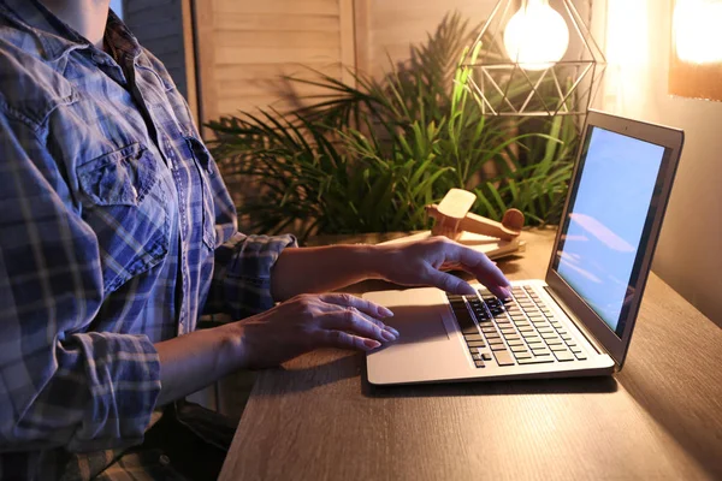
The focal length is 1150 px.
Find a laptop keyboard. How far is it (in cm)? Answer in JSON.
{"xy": [513, 330], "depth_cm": 113.3}
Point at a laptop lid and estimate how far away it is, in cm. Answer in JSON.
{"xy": [613, 224], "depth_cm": 112.6}
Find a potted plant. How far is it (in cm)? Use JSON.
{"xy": [392, 152], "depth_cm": 194.0}
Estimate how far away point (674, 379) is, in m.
1.046
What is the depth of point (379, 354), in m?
1.094
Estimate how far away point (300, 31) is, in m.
2.189
